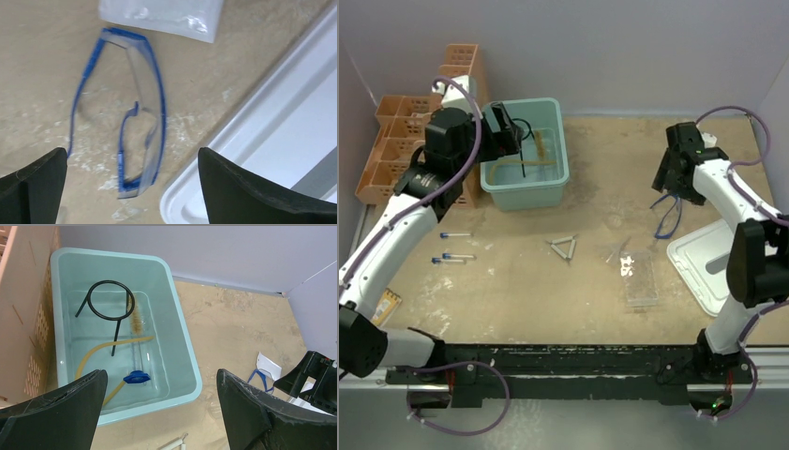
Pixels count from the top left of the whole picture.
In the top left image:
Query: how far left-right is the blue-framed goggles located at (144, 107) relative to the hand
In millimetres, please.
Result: 10 millimetres right
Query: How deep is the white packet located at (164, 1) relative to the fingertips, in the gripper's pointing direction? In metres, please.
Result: ~0.126 metres
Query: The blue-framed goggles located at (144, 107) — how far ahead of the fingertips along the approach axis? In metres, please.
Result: ~0.081 metres
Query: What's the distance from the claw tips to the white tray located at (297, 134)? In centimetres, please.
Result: ~17.3 centimetres
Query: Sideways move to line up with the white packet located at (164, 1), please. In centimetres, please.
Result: 2.5 centimetres right
